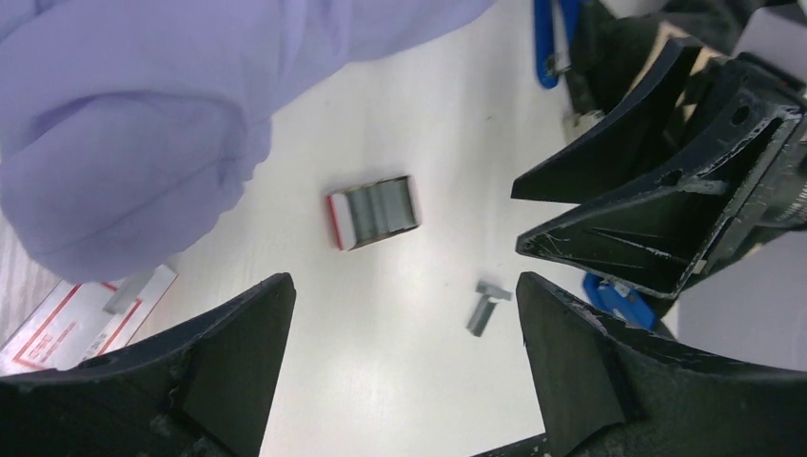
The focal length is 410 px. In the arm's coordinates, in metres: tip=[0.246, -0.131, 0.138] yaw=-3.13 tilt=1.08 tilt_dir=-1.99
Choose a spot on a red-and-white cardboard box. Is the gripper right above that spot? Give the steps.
Red-and-white cardboard box: at (71, 332)
Where the gripper would land: (272, 269)
Offset right in the image ≈ -0.096 m
Offset up in the image ≈ -0.025 m
Image right, in the arm's axes = (cos(yaw), sin(yaw)) = (cos(-3.13), sin(-3.13)) = (-1.000, -0.012)
Image up, in the arm's axes = (-sin(yaw), cos(yaw)) = (0.012, -1.000)
Move = offset right × image right + offset up × image up = -0.096 × (-1.000, -0.012) + (-0.025) × (0.012, -1.000) = (0.096, 0.026) m
New position = tip + move = (0.246, -0.131) + (0.096, 0.026) = (0.342, -0.105) m
Length of the move = √(0.096² + 0.026²) = 0.099 m
Lined up (within 0.02 m)? 0.099 ≥ 0.02, so no
